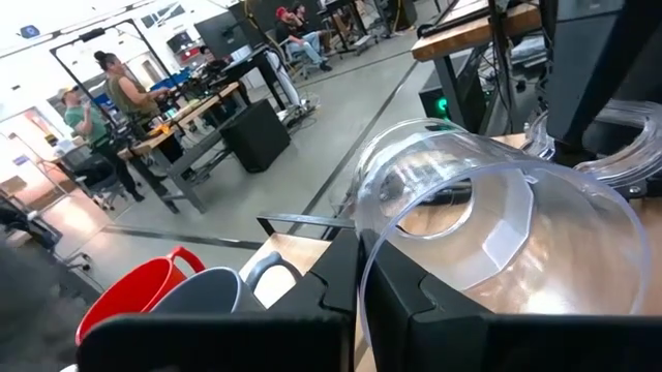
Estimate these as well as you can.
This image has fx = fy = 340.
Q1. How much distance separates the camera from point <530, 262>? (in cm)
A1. 13.8 cm

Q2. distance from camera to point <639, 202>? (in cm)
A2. 39.9 cm

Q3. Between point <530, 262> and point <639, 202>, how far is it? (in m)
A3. 0.389 m

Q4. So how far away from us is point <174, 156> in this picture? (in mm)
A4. 3141 mm

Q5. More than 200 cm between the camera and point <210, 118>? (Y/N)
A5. Y

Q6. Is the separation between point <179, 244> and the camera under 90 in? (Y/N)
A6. N

